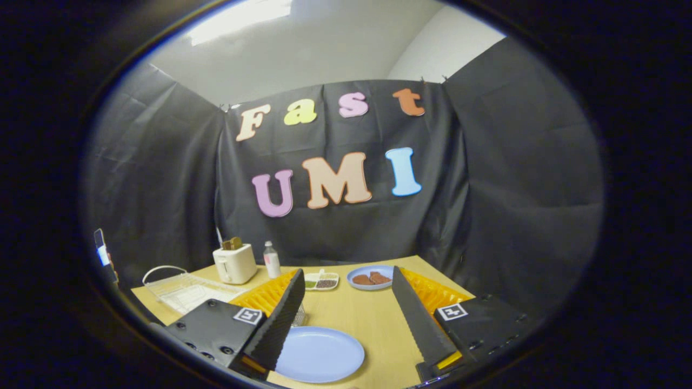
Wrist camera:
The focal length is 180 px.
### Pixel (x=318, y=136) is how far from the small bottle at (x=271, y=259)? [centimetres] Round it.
Approximately 89 cm

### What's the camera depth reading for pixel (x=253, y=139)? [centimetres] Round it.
Approximately 113 cm

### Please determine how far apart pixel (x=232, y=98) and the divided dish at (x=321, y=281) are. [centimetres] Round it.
Approximately 209 cm

